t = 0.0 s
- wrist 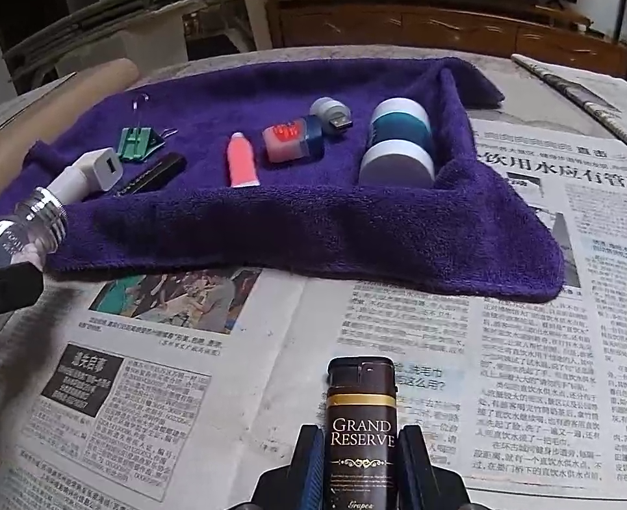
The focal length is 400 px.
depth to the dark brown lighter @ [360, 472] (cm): 10.1
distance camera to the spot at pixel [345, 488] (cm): 9.8
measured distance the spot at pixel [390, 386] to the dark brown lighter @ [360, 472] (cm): 3.1
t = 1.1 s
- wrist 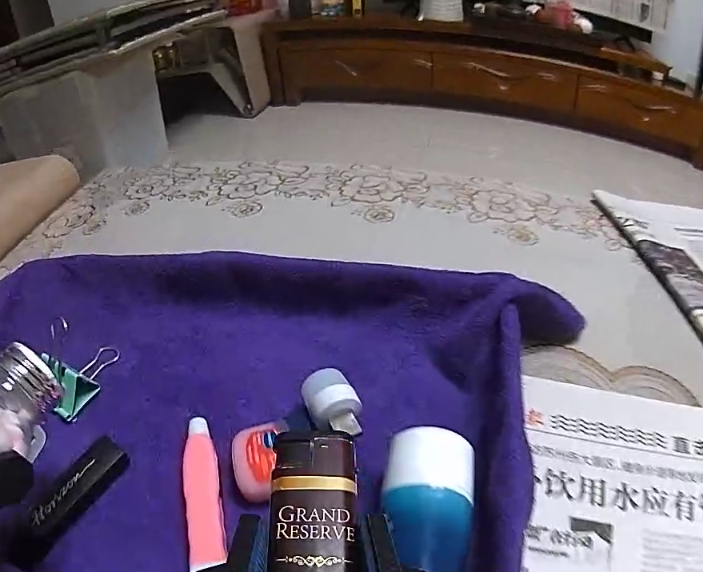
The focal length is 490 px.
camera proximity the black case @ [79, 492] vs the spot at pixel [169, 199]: black case @ [79, 492]
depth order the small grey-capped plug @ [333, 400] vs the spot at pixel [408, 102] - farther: spot at pixel [408, 102]
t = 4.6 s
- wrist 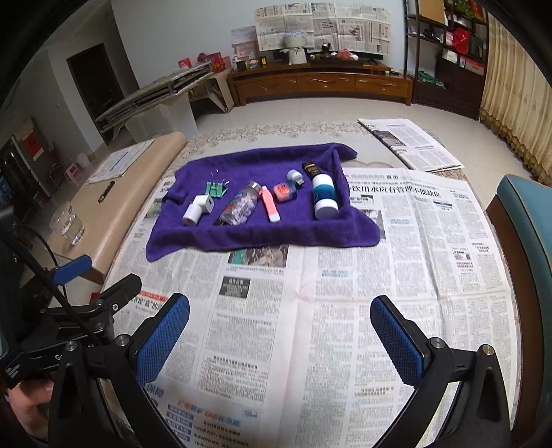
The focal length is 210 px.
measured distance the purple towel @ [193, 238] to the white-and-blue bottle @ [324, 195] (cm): 21.6
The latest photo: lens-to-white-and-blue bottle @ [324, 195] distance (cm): 31.4
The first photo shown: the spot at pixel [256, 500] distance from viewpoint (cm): 7.7
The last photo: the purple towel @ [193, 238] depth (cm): 32.2
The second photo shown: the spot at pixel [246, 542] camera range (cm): 9.3
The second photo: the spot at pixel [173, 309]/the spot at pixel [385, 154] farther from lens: spot at pixel [385, 154]
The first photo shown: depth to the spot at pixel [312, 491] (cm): 8.7
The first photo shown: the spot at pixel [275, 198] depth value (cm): 16.6
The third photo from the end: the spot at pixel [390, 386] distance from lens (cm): 12.1
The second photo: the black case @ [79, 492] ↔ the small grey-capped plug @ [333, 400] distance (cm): 12.7
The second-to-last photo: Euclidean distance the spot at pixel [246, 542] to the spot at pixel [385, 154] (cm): 156.0
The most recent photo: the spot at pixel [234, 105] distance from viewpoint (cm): 192.6
